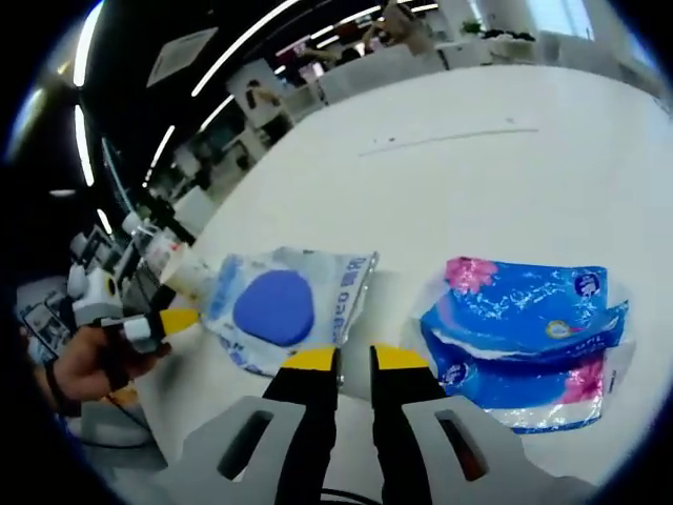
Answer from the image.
Taking depth into account, the spot at (227, 114) and the spot at (334, 349) are 469.1 centimetres apart.
Comparing the spot at (268, 109) with the spot at (304, 287), the nearer to the camera is the spot at (304, 287).
The spot at (297, 301) appears at a camera distance of 18.3 centimetres.
